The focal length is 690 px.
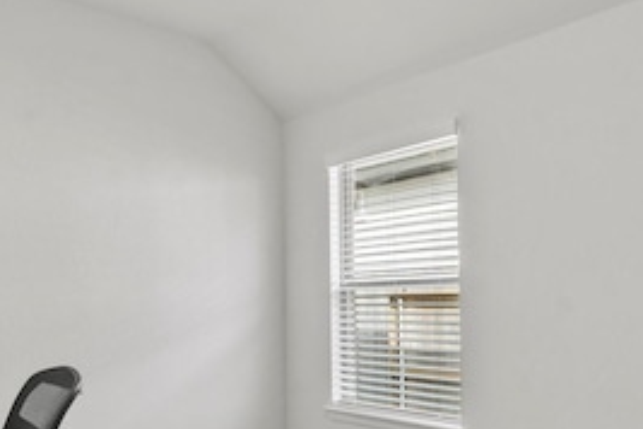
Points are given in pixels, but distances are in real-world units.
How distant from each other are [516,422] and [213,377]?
5.46 ft

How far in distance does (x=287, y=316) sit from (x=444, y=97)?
5.24 feet

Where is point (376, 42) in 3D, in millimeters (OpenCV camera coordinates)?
(253, -798, 3454)

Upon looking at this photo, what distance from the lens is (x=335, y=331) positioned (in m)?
3.87

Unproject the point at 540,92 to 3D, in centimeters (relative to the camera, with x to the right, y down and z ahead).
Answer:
(90, -48, 300)

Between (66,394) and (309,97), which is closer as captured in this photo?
(66,394)

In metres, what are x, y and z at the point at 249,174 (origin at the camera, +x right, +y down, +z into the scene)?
(-0.43, -0.21, 4.09)

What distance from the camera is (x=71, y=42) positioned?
11.3 ft

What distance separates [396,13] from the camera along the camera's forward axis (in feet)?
10.7

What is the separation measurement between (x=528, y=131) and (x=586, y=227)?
1.61 ft

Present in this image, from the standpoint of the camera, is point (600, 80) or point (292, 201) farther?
point (292, 201)

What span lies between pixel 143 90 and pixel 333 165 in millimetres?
1092

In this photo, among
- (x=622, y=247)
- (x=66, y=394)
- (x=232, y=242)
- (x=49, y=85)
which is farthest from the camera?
(x=232, y=242)

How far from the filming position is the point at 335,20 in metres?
3.47

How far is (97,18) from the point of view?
3.55m

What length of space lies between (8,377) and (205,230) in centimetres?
131

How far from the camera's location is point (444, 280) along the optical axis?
3347 millimetres

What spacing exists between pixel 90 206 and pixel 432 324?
70.5 inches

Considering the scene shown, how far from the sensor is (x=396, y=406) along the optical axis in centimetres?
352

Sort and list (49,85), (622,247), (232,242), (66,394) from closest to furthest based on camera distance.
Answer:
(66,394), (622,247), (49,85), (232,242)

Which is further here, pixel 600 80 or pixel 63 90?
pixel 63 90

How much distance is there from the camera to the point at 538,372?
2890mm

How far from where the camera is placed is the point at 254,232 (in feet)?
13.4
